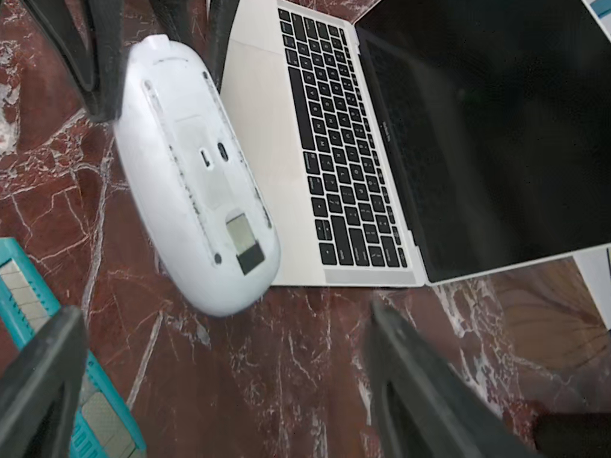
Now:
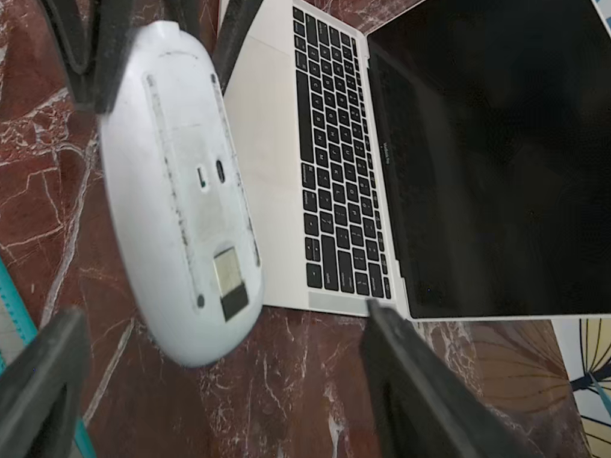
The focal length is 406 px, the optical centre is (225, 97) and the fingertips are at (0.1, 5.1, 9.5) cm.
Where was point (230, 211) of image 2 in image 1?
[236, 183]
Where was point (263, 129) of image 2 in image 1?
[263, 128]
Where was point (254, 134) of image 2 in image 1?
[255, 134]
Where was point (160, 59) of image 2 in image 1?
[154, 66]
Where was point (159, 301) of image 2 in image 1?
[180, 261]
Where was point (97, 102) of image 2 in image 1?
[106, 111]
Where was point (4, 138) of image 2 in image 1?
[27, 166]
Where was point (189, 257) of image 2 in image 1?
[203, 223]
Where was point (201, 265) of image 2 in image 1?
[215, 230]
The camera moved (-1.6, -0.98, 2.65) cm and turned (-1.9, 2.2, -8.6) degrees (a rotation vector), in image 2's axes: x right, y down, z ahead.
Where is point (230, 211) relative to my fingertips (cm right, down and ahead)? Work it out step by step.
Same point in image 1: (236, 183)
Lens distortion: small
Corrected for the turn = (236, 183) rotated by (1.9, -2.2, 8.6) degrees = (209, 169)
Parallax in y = 169 - 211 = -42 px
Pixels from centre = 169 - 97 = 72 px
Depth = (focal length * move down - pixels from centre * move ahead) / parallax = (406 * (-0.98) - 72 * 2.65) / (-42) = (-397.88 - 190.8) / (-42) = -588.68 / (-42) = 14.0 cm
Right of the camera: about 0.2 cm
Down from the camera: about 3.7 cm
From the fingertips = (right, down, depth) - fingertips = (0.2, 3.7, 14.0) - (0.1, 5.1, 9.5) = (0.1, -1.4, 4.5) cm
Would the fingertips close on that exact spot? no
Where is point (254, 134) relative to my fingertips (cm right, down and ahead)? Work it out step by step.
Same point in image 1: (255, 134)
Lens distortion: small
Corrected for the turn = (255, 134) rotated by (1.9, -2.2, 8.6) degrees = (235, 123)
Parallax in x = 235 - 254 = -19 px
Pixels from centre = 235 - 225 = 10 px
Depth = (focal length * move right - pixels from centre * move ahead) / parallax = (406 * (-1.6) - 10 * 2.65) / (-19) = (-649.6 - 26.5) / (-19) = -676.1 / (-19) = 35.6 cm
Right of the camera: about 2.6 cm
Down from the camera: about 3.1 cm
From the fingertips = (right, down, depth) - fingertips = (2.6, 3.1, 35.6) - (0.1, 5.1, 9.5) = (2.5, -2.0, 26.1) cm
Would the fingertips close on that exact spot? no
